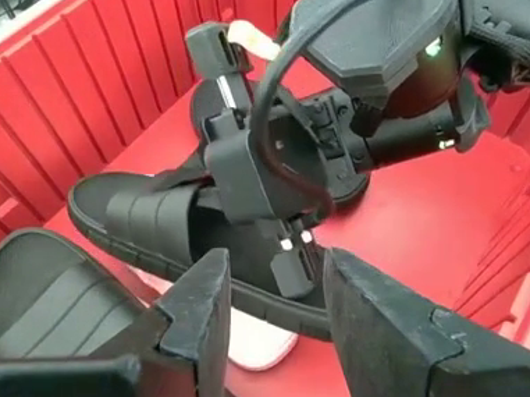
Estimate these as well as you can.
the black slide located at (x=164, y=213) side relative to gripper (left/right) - Left.
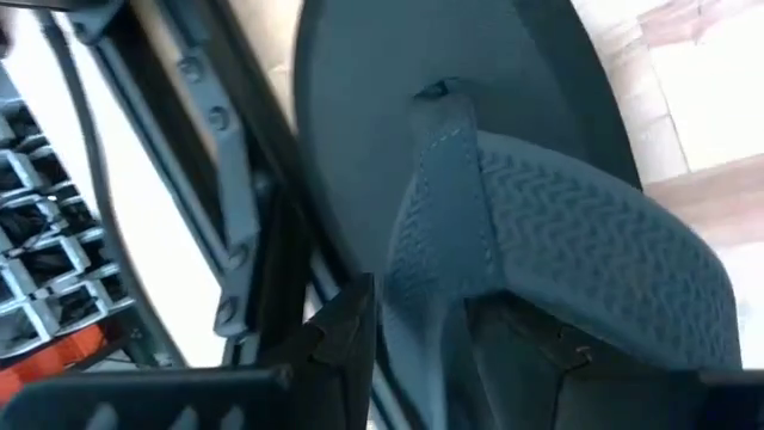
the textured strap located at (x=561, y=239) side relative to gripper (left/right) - Right.
